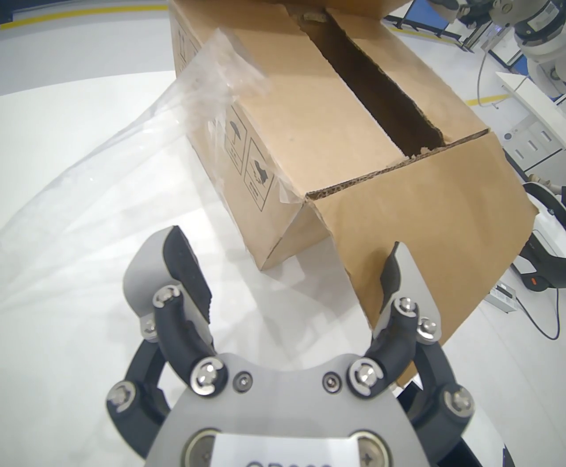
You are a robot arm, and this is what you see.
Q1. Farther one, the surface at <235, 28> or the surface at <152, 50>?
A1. the surface at <152, 50>

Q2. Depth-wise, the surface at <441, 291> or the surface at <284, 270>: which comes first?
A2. the surface at <441, 291>

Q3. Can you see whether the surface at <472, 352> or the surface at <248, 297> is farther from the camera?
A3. the surface at <472, 352>

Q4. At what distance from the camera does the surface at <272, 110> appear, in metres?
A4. about 0.141 m

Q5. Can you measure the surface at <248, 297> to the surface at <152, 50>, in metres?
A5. about 1.795 m

